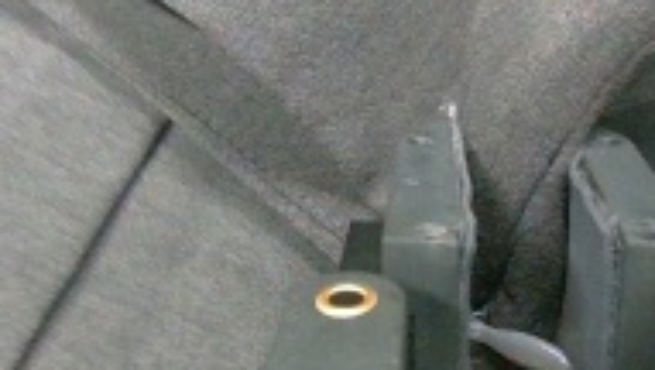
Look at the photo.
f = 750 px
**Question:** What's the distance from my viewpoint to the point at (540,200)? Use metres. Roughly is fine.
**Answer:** 0.12 m

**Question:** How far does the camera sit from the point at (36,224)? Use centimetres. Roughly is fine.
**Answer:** 15 cm

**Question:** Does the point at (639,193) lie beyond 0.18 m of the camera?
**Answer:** no

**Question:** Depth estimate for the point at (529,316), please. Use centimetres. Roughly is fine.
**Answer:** 11 cm

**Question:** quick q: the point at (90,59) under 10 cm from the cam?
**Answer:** no

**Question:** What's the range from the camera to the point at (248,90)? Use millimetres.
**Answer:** 160 mm

